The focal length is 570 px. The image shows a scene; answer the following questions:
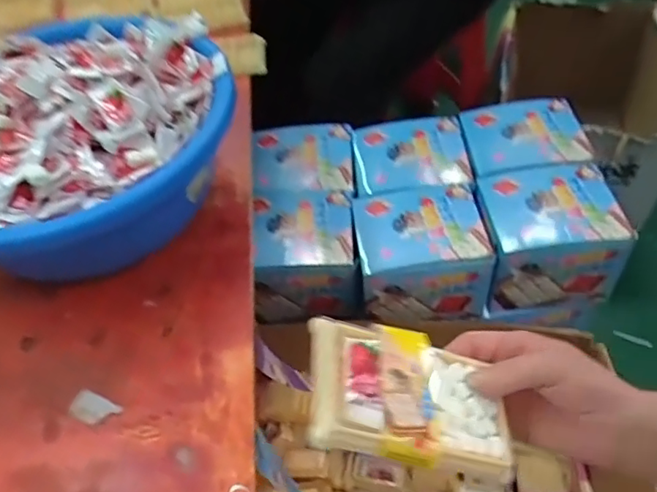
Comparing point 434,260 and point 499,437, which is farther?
point 434,260

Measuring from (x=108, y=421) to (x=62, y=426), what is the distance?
0.037 metres

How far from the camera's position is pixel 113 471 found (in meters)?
0.409

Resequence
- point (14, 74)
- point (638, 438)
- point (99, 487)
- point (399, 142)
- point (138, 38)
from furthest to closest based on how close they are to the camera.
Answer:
point (399, 142) > point (138, 38) > point (14, 74) > point (99, 487) > point (638, 438)

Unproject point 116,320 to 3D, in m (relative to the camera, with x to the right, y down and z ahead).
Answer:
(-0.188, 0.066, 0.494)

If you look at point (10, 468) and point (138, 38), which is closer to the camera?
point (10, 468)

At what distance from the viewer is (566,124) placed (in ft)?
2.777

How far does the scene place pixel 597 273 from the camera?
0.761 m

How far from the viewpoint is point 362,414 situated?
0.324m

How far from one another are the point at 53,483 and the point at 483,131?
2.380 feet

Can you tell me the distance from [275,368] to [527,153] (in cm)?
49.6

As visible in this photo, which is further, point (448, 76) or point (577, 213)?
point (448, 76)

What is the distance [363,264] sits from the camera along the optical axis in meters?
0.744

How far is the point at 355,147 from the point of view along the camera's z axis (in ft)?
2.869

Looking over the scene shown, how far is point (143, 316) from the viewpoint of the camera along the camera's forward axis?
1.629 feet

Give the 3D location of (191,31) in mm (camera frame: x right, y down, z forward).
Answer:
(-139, -218, 571)

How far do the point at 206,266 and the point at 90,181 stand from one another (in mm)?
135

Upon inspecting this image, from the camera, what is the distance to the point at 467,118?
0.871m

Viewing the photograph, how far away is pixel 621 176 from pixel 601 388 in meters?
1.027

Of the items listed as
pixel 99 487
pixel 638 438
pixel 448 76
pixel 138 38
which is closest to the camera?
pixel 638 438

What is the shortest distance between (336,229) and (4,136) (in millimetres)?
420

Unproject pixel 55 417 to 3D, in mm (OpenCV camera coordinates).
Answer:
(-217, 137, 439)

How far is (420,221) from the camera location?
2.492 feet
